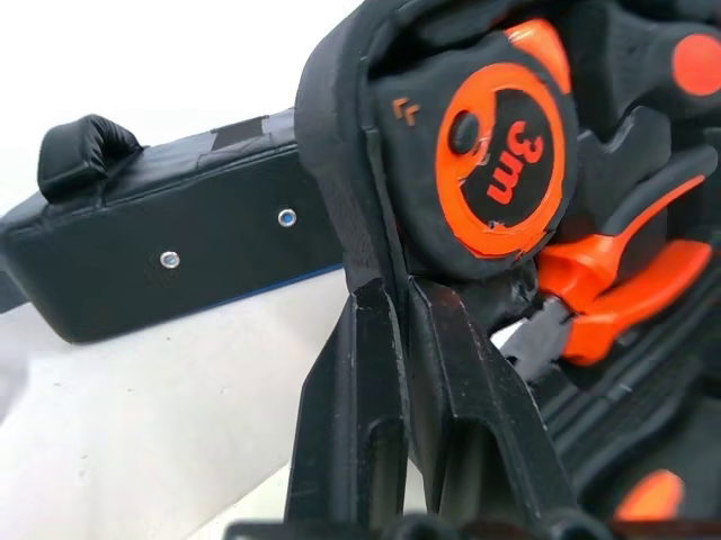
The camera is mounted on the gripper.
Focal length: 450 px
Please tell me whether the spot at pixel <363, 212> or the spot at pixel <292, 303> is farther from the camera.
the spot at pixel <292, 303>
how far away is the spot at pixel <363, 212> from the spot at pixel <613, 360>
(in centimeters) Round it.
around 11 cm
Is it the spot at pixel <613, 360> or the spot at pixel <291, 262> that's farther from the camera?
the spot at pixel <291, 262>
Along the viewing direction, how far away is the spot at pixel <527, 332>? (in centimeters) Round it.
around 13 cm
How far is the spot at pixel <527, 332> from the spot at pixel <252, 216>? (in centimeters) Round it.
around 21 cm
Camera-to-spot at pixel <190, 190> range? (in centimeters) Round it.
around 27 cm
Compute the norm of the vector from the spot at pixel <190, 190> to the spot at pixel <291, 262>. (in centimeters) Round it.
around 8 cm
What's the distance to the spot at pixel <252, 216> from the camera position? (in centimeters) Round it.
around 29 cm
